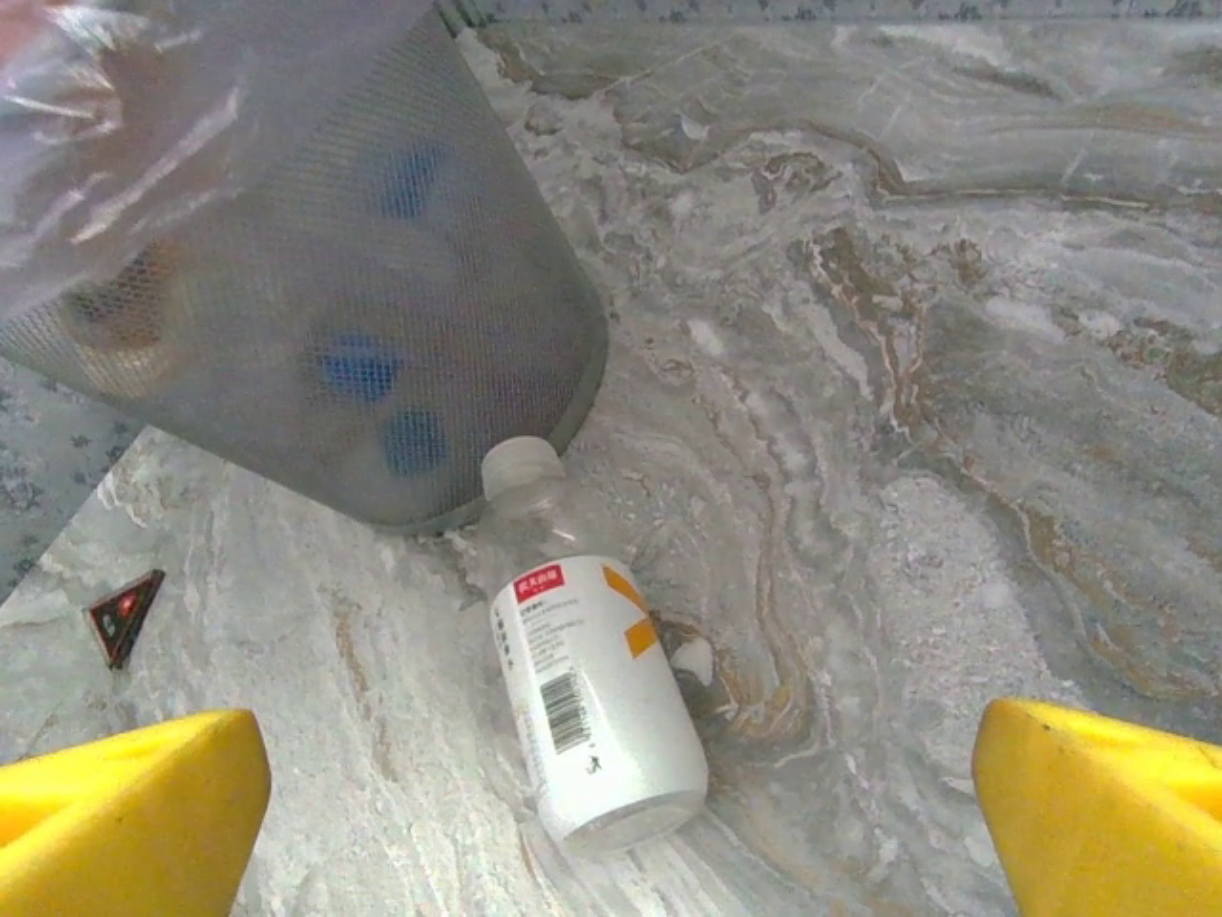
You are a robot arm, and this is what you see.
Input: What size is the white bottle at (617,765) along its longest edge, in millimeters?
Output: Looks like 193 mm.
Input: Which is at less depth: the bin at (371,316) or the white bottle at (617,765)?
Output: That's the white bottle.
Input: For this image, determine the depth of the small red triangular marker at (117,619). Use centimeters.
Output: It's 50.4 cm away.
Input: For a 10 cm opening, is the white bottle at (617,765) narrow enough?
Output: yes
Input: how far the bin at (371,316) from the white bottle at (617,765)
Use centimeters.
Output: About 20.2 cm, straight-line.
